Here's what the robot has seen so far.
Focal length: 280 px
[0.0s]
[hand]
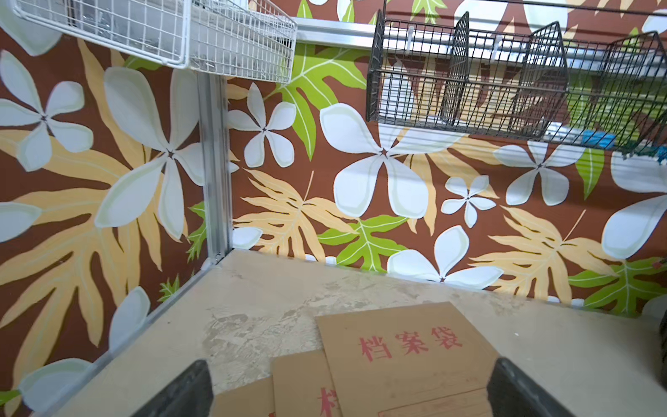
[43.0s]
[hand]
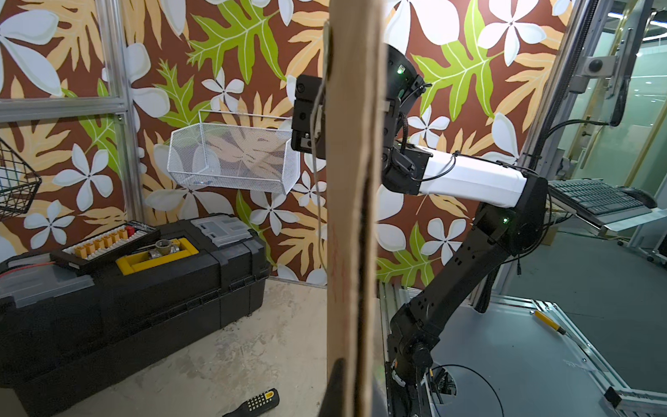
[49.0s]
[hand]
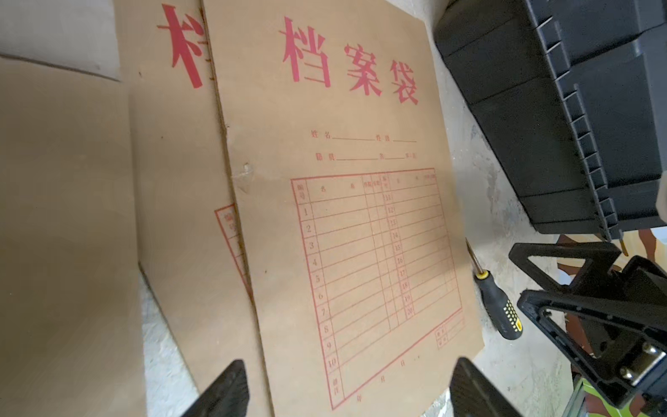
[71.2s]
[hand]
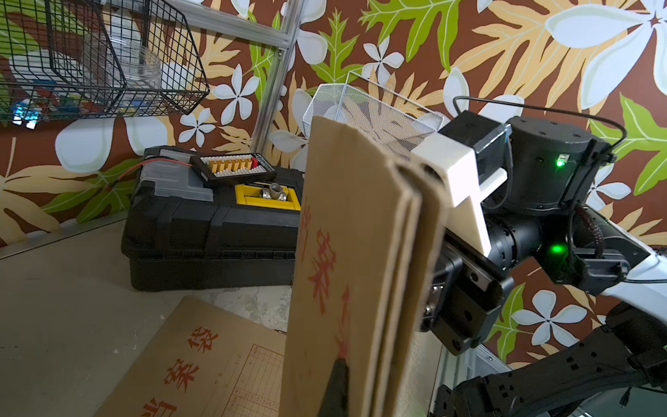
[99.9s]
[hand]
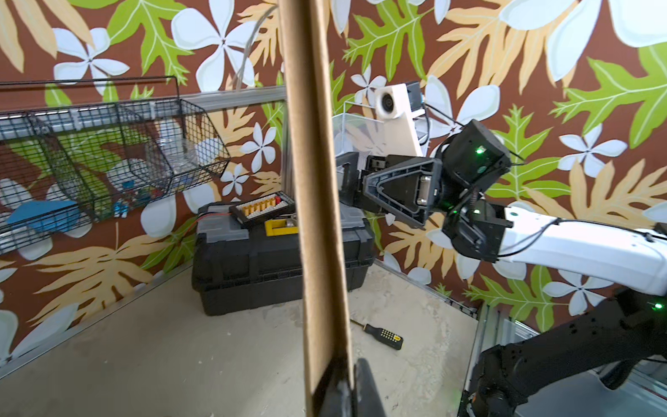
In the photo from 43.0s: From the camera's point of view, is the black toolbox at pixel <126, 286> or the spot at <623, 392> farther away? spot at <623, 392>
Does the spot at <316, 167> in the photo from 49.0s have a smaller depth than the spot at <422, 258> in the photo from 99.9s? yep
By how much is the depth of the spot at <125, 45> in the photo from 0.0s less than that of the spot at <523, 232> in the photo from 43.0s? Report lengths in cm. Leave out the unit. 19.4
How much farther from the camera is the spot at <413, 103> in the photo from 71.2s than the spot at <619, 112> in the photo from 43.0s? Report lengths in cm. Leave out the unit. 19.5
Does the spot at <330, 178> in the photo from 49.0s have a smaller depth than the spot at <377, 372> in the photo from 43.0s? yep
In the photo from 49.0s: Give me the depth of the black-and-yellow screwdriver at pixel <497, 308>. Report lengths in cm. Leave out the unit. 31.7
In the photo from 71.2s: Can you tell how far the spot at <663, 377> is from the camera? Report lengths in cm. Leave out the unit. 31.0
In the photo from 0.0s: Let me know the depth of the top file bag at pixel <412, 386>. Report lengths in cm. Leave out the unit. 32.5
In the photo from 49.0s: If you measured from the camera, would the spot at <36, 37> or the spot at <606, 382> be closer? spot at <36, 37>
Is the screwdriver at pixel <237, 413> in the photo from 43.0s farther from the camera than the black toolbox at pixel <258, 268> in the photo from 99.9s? nope
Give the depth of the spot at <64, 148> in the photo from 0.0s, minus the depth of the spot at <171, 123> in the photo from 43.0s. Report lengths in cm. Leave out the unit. -45.6
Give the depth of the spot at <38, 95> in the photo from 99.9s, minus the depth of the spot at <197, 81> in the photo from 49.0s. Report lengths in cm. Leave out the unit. 31.3
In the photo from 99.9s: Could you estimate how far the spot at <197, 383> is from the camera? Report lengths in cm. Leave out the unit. 54.3
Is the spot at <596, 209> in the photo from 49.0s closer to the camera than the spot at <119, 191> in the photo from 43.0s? yep
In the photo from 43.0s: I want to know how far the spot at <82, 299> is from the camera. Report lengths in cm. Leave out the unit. 44.6
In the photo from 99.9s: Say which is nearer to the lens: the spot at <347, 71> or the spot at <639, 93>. spot at <639, 93>
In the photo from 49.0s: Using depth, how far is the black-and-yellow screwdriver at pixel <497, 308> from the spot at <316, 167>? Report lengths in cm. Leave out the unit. 27.2
